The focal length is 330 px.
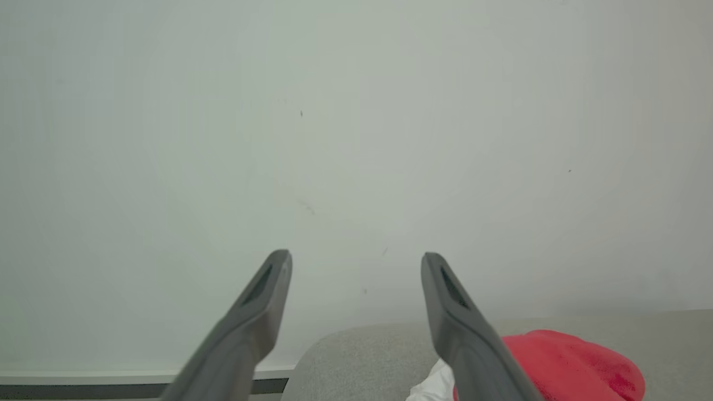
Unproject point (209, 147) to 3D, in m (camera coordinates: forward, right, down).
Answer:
(0.550, -0.240, -0.085)

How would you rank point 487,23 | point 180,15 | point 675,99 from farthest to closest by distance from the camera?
point 675,99 > point 487,23 > point 180,15

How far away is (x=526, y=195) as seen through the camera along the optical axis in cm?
67.5

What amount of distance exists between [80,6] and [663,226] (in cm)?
121.4

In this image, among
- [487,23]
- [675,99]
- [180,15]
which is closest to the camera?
[180,15]

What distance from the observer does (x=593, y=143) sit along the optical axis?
672mm

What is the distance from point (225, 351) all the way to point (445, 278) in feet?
0.202

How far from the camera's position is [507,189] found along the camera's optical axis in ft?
2.180

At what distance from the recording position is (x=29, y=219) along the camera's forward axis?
1.711 ft

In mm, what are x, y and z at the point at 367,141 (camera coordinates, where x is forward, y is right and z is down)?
(593, 19, -102)

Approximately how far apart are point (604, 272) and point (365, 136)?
0.679 metres

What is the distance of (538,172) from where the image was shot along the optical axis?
0.667 metres

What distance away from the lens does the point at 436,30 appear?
1.867ft

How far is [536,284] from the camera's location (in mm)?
743

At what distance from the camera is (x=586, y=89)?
2.097ft

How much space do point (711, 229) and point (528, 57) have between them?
729mm

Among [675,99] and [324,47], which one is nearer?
[324,47]

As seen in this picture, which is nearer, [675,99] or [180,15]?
[180,15]

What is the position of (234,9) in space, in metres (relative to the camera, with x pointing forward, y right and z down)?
(0.514, -0.180, -0.281)

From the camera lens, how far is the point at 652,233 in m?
0.764

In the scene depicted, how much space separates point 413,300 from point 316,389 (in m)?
0.398

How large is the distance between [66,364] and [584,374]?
33.17 inches

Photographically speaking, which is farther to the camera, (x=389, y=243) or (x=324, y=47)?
(x=389, y=243)
